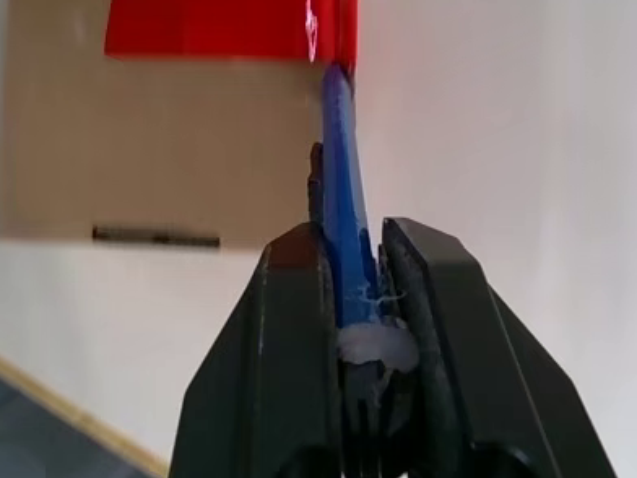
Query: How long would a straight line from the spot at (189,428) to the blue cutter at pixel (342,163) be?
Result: about 2.0 in
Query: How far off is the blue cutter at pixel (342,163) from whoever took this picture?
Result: about 3.9 in
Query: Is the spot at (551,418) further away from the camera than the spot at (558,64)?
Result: no
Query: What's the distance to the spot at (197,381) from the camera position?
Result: about 2.6 in
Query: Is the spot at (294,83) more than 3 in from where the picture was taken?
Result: yes
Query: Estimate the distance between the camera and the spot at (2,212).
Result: about 5.8 in
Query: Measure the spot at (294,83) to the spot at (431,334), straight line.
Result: about 3.5 in
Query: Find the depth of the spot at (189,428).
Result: about 2.5 in
